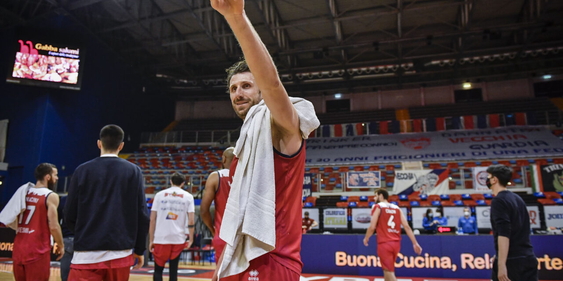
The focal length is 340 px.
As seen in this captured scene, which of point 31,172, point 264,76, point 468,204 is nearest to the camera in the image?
point 264,76

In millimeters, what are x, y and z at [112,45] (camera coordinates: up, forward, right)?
(4776, 17219, -8500)

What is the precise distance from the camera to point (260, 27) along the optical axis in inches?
634

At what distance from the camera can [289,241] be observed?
4.18 feet

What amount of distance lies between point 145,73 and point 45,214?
56.8 feet

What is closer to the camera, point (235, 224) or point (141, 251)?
point (235, 224)

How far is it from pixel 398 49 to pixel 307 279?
44.1ft

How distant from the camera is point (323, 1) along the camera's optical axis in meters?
14.2

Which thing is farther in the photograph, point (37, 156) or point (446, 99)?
point (446, 99)

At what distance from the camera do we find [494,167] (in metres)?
3.44

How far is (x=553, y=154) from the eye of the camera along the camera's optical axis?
14211mm

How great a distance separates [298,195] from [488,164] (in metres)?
15.4

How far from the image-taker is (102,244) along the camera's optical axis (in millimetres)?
2453

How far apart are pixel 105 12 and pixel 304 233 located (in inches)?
535

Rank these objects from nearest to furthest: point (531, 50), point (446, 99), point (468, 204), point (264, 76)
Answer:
point (264, 76) → point (468, 204) → point (531, 50) → point (446, 99)

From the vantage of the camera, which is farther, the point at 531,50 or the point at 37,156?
the point at 531,50

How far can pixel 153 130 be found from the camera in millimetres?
21516

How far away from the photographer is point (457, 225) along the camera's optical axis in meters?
10.1

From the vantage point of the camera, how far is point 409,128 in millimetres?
19188

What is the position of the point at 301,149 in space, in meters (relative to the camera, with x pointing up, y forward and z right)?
(-0.04, 1.32, 0.08)

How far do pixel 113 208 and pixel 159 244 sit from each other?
241cm

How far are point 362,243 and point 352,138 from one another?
41.5 feet

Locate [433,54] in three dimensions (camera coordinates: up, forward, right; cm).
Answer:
(436, 1731, 768)
